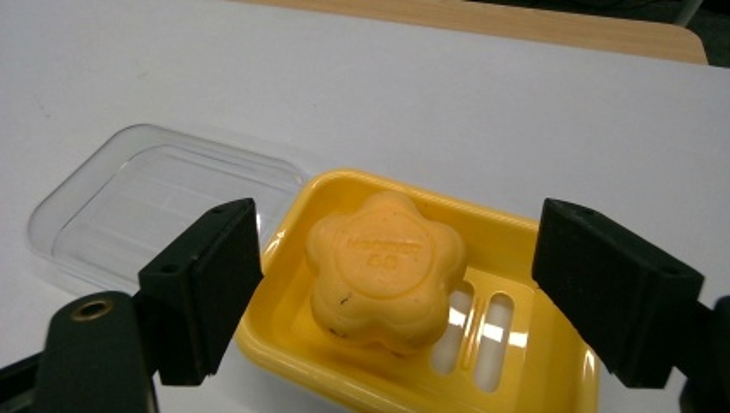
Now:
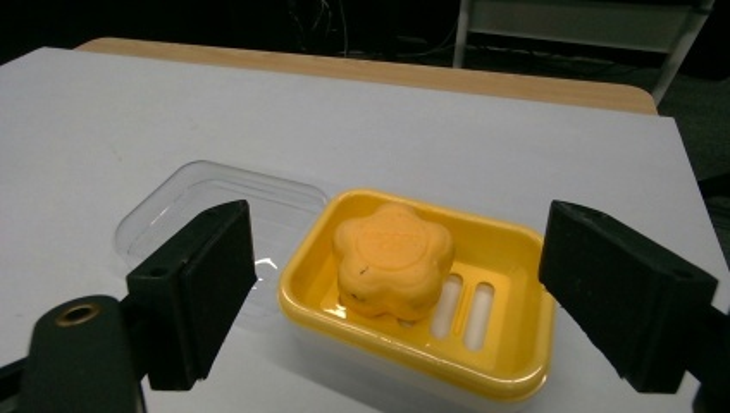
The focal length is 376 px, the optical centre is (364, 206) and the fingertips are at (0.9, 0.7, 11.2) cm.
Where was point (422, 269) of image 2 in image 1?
[425, 296]
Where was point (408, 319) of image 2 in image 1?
[405, 352]
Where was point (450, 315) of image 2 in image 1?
[456, 341]
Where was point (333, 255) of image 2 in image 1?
[306, 264]
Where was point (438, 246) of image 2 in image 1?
[446, 261]
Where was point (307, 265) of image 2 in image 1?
[274, 275]
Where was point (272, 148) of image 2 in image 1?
[237, 105]
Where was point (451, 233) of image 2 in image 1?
[464, 238]
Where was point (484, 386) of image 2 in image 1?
out of view
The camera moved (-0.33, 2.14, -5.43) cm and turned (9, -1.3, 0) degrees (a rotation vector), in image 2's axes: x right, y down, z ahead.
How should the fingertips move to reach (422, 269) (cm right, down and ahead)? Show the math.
In image 1: (425, 296)
Lens distortion: small
Corrected for the turn = (425, 296) rotated by (-9, 1.3, 0) degrees = (437, 362)
Parallax in y = 362 - 269 = 93 px
Pixels from centre = 362 - 206 = 156 px
Depth = (focal length * move down - pixels from centre * move ahead) / parallax = (376 * 2.14 - 156 * (-5.43)) / 93 = (804.64 - (-847.08)) / 93 = 1651.72 / 93 = 17.8 cm
Right of the camera = (x - centre x) * depth / focal length = (422 - 364) * 17.8 / 376 = 2.7 cm
Down from the camera = (y - centre y) * depth / focal length = (269 - 206) * 17.8 / 376 = 3.0 cm
Offset = (right, down, depth) - fingertips = (2.7, 3.0, 17.8) - (0.9, 0.7, 11.2) = (1.8, 2.3, 6.6) cm
Between the fingers? no
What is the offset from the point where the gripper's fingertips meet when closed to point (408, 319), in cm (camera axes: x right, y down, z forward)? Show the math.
In image 1: (405, 352)
Lens distortion: small
Corrected for the turn = (405, 352) rotated by (-9, 1.3, 0) degrees = (417, 426)
Parallax in y = 426 - 319 = 107 px
Pixels from centre = 426 - 206 = 220 px
Depth = (focal length * move down - pixels from centre * move ahead) / parallax = (376 * 2.14 - 220 * (-5.43)) / 107 = (804.64 - (-1194.6)) / 107 = 1999.24 / 107 = 18.7 cm
Right of the camera = (x - centre x) * depth / focal length = (408 - 364) * 18.7 / 376 = 2.2 cm
Down from the camera = (y - centre y) * depth / focal length = (319 - 206) * 18.7 / 376 = 5.6 cm
Offset = (right, down, depth) - fingertips = (2.2, 5.6, 18.7) - (0.9, 0.7, 11.2) = (1.3, 4.9, 7.5) cm
Between the fingers? no
